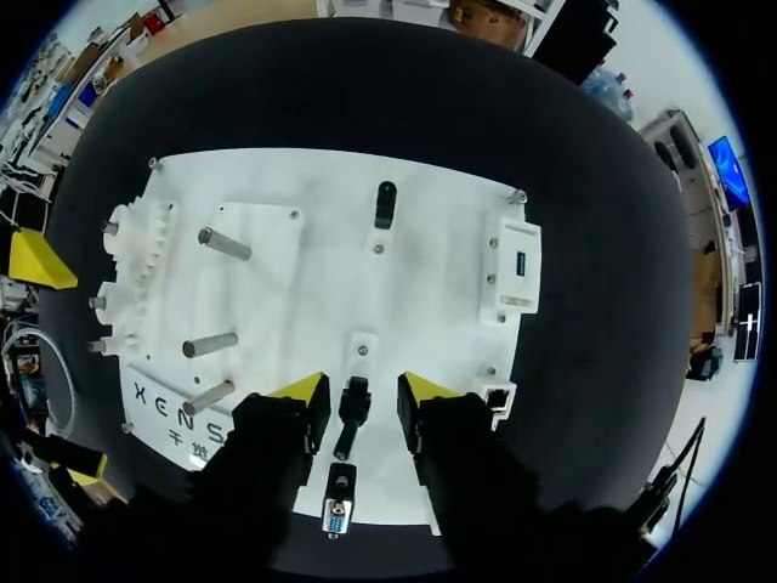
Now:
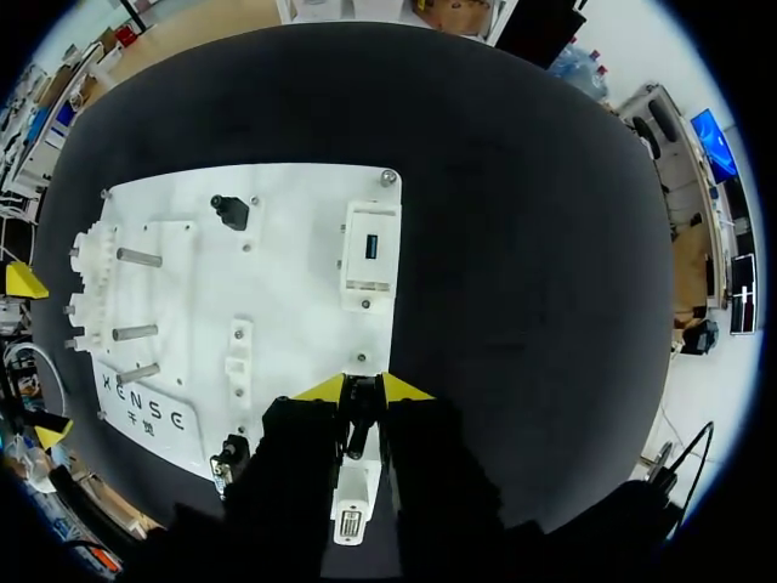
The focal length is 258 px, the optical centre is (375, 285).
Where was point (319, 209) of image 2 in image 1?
[457, 218]
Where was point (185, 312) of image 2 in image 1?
[280, 318]
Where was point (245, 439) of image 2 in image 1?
[347, 461]
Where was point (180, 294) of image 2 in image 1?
[274, 295]
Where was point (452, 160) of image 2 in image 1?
[555, 188]
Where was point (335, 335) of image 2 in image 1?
[469, 348]
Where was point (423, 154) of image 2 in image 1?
[534, 179]
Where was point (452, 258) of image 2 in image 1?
[558, 278]
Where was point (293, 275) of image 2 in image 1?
[431, 284]
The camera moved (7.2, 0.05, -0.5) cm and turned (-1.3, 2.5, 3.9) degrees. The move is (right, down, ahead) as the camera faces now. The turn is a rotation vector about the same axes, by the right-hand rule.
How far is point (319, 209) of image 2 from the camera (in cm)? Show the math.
Match in image 1: (457, 218)
Lens distortion: small
Without the rotation = (457, 218) rotated by (1.3, -2.5, -3.9) degrees = (440, 208)
Shift in x = 440 - 319 = 121 px
Pixels from centre = 440 - 375 = 65 px
Depth = (focal length · move right - pixels from centre · move ahead) / shift = (258 · 7.2 - 65 · (-0.5)) / 121 = (1857.6 - (-32.5)) / 121 = 1890.1 / 121 = 15.6 cm
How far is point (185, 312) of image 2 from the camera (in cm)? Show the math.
Match in image 1: (280, 318)
Lens distortion: too large to triangulate
Depth by eye ≈ 14.0 cm
